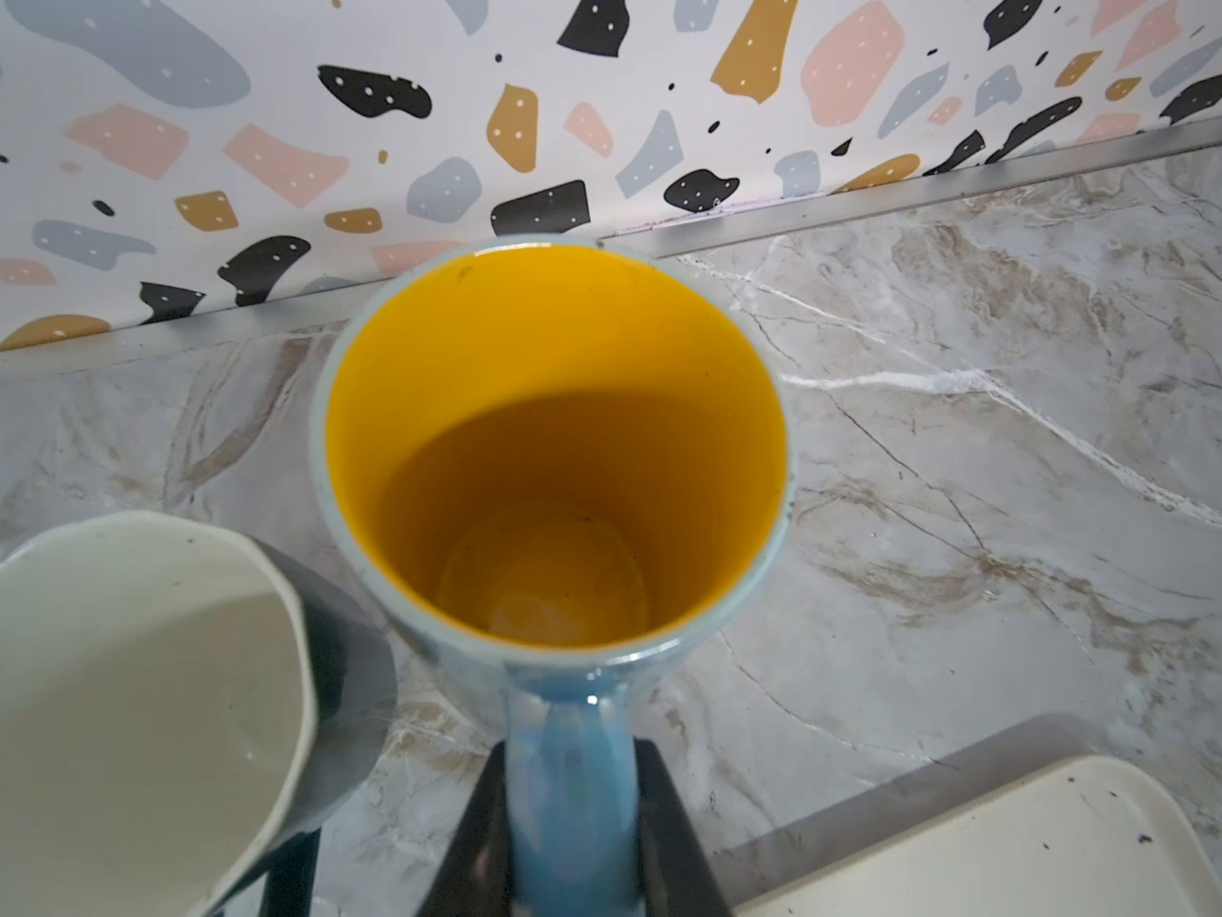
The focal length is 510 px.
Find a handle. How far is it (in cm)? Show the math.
Pixel: (569, 743)
Opposite edges: (508, 801), (637, 797)
Apparent size = √((637 − 508)² + (801 − 797)²) = 129 px
Actual size ≈ 1.7 cm
Distance from the camera = focal length × actual size ÷ apparent size = 510 × 1.7 ÷ 129 = 6.7 cm
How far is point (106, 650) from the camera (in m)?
0.133
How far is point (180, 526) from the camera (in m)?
0.115
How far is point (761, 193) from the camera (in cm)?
33.0
